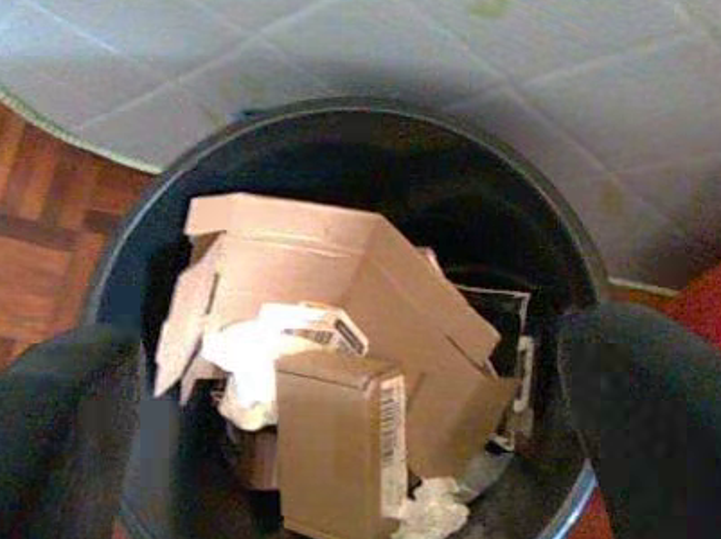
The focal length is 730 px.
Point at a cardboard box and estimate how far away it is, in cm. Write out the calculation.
Position in the image: (344, 475)
Endpoints: (279, 454), (405, 454)
Apparent size = 405 − 279 = 126 px
True size ≈ 9.2 cm
Depth = focal length × true size / apparent size = 730 × 9.2 / 126 = 53.3 cm
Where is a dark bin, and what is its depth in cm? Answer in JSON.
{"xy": [459, 193], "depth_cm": 45.2}
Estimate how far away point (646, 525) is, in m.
0.08
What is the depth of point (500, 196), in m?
0.43
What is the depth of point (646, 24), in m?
0.33
